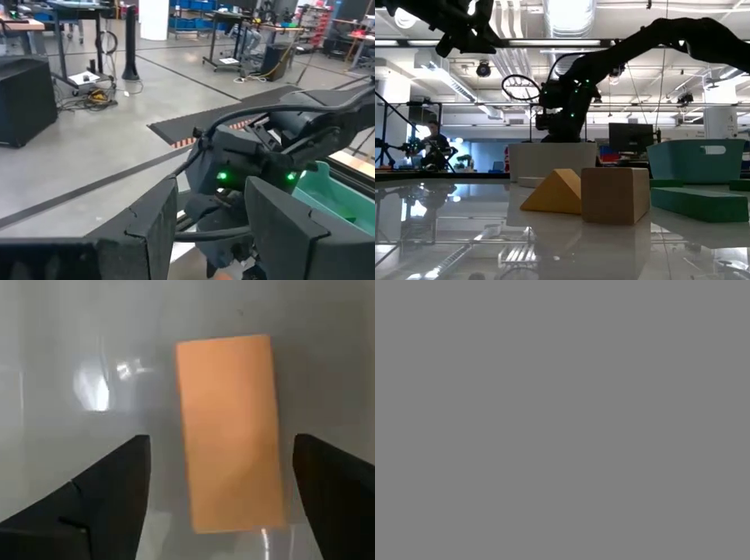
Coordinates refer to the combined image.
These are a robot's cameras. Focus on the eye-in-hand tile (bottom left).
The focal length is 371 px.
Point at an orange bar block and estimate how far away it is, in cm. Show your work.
Location: (227, 431)
Edges: (222, 339), (240, 529)
Size in the image = √((240 − 222)² + (529 − 339)²) = 191 px
Real size ≈ 6.0 cm
Depth = focal length × real size / size in the image = 371 × 6.0 / 191 = 11.7 cm
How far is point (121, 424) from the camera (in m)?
0.135
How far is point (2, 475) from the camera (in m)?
0.139
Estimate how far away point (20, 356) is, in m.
0.137
